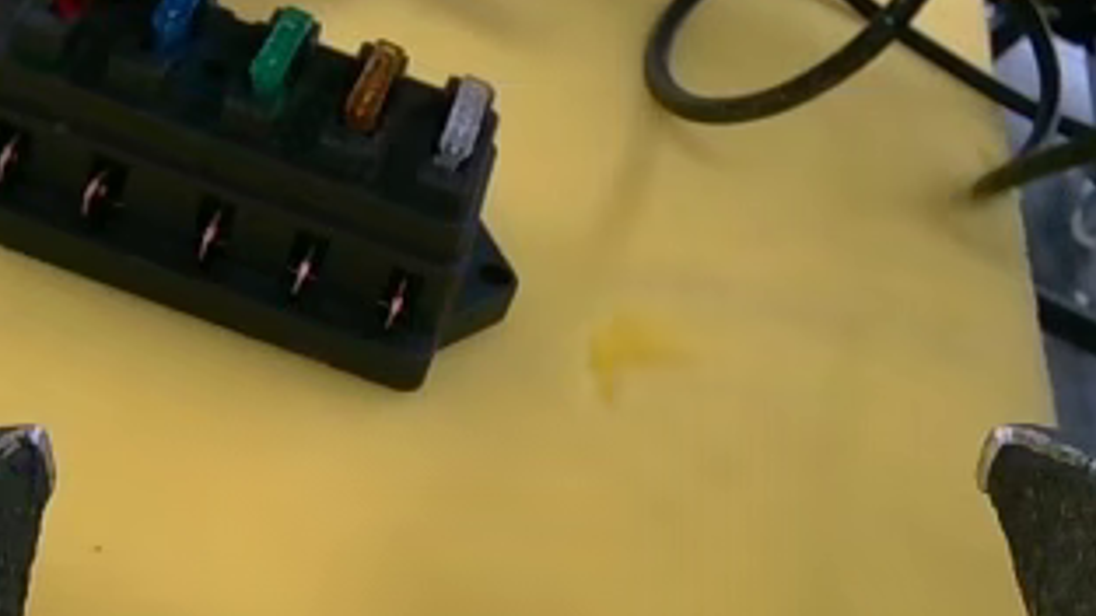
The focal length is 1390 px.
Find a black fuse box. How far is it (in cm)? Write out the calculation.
Pixel: (120, 155)
Opposite edges: (140, 294), (244, 23)
Span in the image = sqrt((244 - 140)**2 + (294 - 23)**2) = 290 px
Physical span ~ 4.7 cm
Depth = focal length * physical span / span in the image = 1390 * 4.7 / 290 = 22.5 cm
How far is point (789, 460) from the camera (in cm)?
24.0
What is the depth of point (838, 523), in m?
0.232
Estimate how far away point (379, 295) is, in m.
0.218
